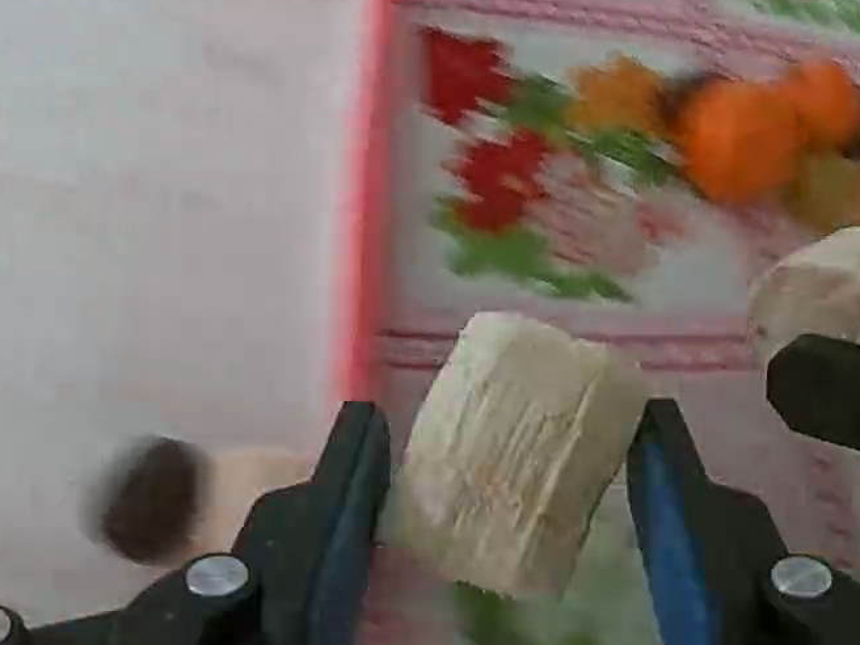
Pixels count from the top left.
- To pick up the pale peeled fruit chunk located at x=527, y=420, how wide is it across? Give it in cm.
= 2.7
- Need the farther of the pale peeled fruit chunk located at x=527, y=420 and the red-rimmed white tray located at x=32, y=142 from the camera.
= red-rimmed white tray
